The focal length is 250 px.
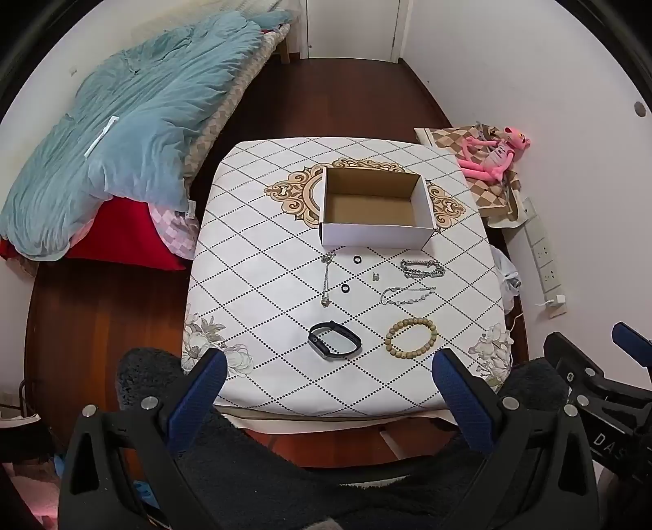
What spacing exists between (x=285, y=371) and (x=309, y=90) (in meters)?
1.797

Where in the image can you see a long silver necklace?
(327, 278)

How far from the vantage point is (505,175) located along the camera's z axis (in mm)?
755

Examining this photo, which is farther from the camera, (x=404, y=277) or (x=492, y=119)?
(x=492, y=119)

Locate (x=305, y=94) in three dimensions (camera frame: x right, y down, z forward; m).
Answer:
(-0.148, -1.250, 1.381)

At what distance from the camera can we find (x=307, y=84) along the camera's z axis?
1.452 metres

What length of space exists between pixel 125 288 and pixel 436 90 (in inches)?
84.49

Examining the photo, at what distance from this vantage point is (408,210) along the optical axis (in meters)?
0.451

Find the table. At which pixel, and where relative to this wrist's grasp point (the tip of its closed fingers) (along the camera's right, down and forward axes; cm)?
[261,379], offset (-9.9, 11.8, 21.2)

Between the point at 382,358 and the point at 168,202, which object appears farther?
the point at 168,202

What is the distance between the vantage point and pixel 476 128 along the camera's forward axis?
830mm

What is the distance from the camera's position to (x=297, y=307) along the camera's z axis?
0.385m

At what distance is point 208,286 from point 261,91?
1.725 m

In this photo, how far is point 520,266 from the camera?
762 millimetres

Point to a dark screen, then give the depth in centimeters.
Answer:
(319, 345), 35.4 centimeters

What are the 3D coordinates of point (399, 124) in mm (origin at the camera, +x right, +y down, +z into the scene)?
(434, -909, 1257)

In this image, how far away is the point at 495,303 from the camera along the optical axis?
15.23 inches

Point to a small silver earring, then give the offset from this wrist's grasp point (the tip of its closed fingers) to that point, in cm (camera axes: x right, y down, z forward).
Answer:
(375,276), offset (7.8, -3.5, 26.9)

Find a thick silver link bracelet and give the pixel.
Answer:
[421,268]

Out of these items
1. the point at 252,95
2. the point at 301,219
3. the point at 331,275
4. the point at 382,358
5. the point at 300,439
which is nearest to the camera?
the point at 382,358

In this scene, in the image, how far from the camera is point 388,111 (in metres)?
1.316

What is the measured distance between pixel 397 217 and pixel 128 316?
1.073 m
